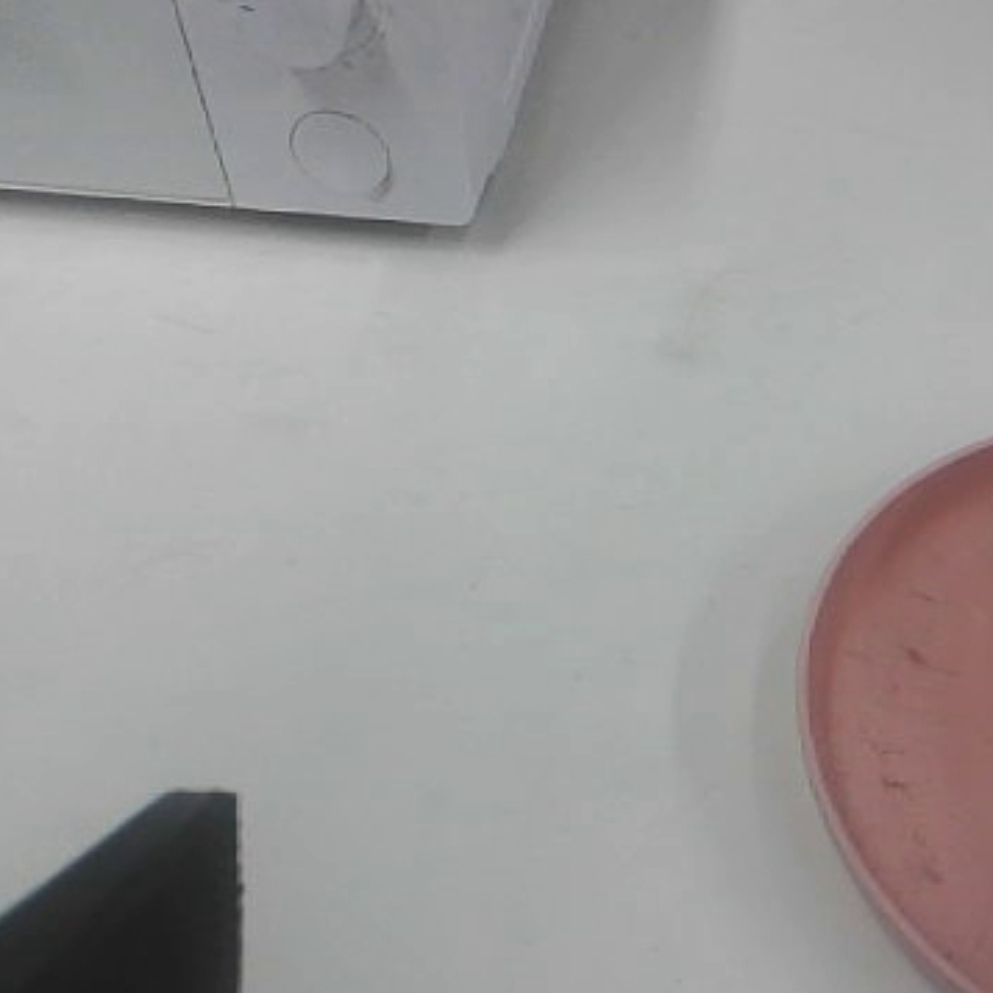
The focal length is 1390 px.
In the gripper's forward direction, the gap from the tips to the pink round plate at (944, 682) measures 10.2 in.
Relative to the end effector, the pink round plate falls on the right.
